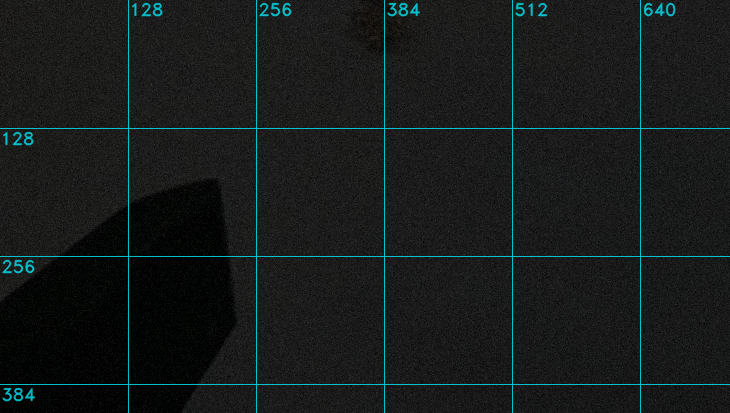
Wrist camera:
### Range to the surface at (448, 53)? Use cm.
18.4 centimeters

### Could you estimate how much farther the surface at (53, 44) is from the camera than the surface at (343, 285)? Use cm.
5.9 centimeters

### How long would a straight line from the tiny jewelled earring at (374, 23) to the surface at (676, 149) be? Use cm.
8.8 centimeters

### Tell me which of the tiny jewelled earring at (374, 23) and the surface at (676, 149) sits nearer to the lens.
The surface at (676, 149)

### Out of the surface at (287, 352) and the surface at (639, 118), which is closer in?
The surface at (287, 352)

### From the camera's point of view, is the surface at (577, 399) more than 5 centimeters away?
Yes

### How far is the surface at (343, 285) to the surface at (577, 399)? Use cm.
5.4 centimeters

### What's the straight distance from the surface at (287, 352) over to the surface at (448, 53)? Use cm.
9.2 centimeters

